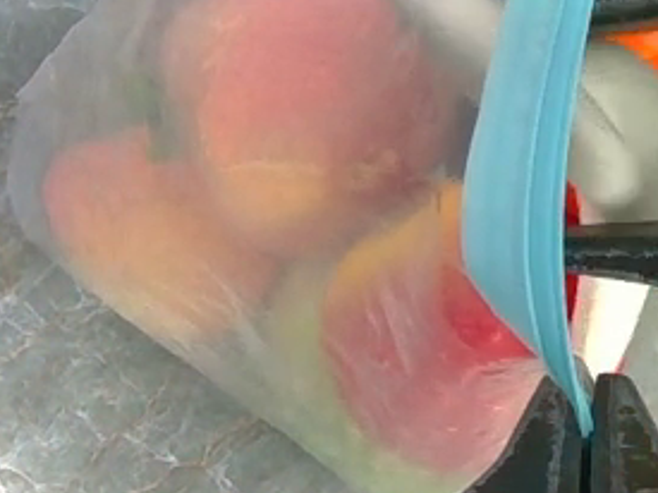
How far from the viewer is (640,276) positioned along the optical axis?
6.28 inches

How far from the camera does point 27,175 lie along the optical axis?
14.00 inches

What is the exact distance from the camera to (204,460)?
36.2 centimetres

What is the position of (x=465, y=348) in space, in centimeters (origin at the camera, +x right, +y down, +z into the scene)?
(2.8, 2.1, 21.1)

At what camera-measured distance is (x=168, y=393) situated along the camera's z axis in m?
0.362

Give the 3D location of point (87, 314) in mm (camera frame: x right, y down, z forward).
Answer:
(-73, 22, 360)

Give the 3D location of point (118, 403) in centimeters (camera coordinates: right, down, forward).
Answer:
(-6.4, 5.1, 36.0)

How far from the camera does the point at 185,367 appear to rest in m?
0.363

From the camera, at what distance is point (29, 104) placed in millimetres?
361

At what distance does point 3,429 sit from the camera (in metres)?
0.354

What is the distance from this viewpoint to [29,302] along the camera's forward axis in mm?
358

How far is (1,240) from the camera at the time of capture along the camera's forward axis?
358 millimetres
